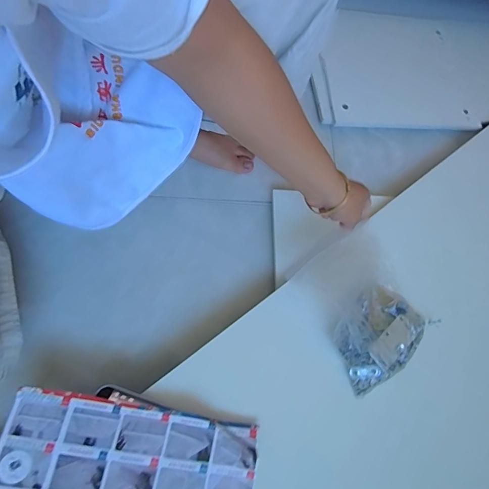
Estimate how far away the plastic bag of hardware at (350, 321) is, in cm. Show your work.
Opposite edges: (321, 249), (399, 372)
Actual size ≈ 20.4 cm
Size in the image = √((399 − 321)² + (372 − 249)²) = 146 px
Focal length ≈ 360 px
Depth = focal length × actual size / size in the image = 360 × 20.4 / 146 = 50.3 cm
